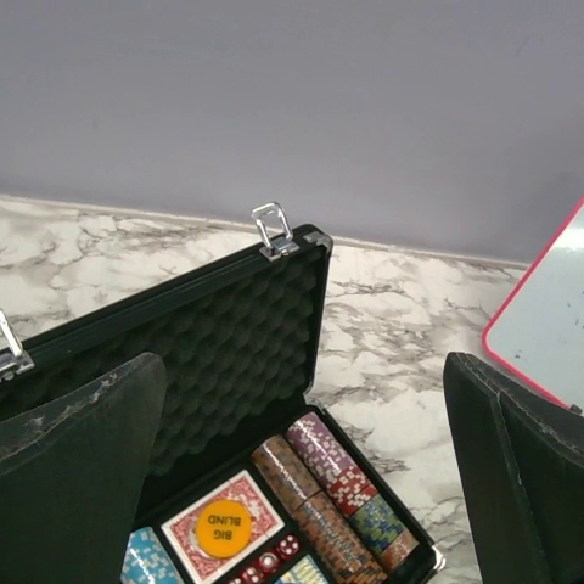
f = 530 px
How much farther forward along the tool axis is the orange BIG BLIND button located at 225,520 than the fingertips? 0.069 m
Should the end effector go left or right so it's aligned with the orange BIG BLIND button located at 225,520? left
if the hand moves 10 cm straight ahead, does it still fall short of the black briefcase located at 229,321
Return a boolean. true
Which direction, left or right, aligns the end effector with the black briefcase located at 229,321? left
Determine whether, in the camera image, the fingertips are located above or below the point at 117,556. above
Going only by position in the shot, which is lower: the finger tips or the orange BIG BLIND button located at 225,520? the orange BIG BLIND button located at 225,520
